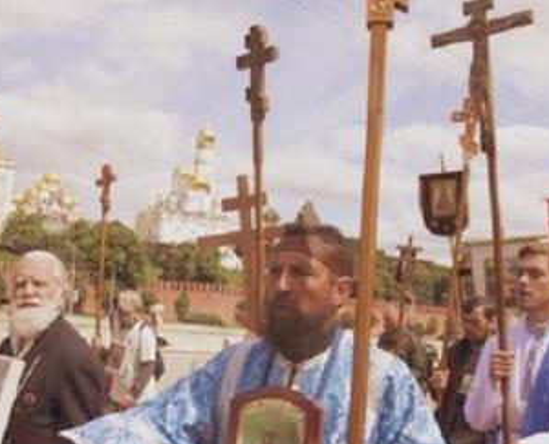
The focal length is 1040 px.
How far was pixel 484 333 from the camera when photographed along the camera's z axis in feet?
21.4

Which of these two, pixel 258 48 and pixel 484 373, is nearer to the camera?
pixel 484 373

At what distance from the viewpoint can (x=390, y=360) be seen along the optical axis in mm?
2688

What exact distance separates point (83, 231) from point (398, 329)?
68932 mm

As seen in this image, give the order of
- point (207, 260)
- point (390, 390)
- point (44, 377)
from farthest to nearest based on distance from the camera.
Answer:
point (207, 260) → point (44, 377) → point (390, 390)

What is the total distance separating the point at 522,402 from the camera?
4.30 m

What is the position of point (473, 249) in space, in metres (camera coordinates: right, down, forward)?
(2.67, 0.36, 13.90)

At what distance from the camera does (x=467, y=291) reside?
1438 cm

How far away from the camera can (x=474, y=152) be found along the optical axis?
313 inches

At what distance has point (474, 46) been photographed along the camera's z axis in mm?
4591

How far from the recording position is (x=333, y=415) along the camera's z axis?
257cm

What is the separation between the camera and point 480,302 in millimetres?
6624

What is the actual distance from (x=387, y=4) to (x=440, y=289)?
72.6 m

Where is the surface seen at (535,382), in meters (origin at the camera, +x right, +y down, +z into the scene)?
(1.08, 0.67, 4.23)

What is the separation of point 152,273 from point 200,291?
2392 centimetres

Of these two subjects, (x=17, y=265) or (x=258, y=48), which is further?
(x=258, y=48)

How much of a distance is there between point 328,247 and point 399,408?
0.46 meters

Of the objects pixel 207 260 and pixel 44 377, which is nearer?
pixel 44 377

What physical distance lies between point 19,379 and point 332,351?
1.97 meters

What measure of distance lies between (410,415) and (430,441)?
82mm

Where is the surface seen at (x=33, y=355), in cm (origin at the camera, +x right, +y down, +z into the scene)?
(-97, 54, 429)

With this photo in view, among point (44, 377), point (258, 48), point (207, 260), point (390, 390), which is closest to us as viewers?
point (390, 390)

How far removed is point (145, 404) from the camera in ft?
9.13
